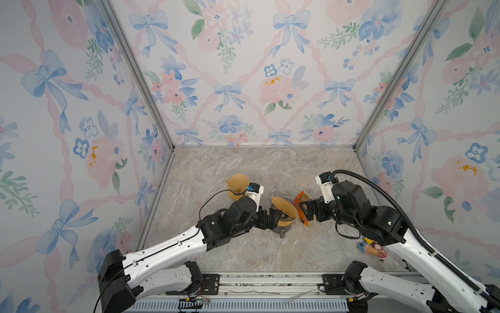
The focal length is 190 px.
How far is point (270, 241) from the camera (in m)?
0.870
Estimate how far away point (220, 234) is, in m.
0.514
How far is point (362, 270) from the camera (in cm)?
65.3
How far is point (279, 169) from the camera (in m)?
1.136
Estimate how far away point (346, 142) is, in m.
1.281
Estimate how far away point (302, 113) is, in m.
1.108
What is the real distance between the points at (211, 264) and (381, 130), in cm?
109.9
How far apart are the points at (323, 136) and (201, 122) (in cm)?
76.0
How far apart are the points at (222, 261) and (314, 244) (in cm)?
40.6
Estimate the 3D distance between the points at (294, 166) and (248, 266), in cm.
60.1
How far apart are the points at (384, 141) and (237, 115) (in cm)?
81.8
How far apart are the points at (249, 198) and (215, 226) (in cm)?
12.3
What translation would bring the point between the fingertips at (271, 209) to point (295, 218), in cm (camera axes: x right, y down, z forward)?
9.6, 4.2, 3.2
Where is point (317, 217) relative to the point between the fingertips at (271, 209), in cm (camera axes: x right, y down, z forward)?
13.0, -0.3, -12.7
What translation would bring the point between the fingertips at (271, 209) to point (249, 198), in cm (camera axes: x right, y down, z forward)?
-7.7, -6.8, -15.8
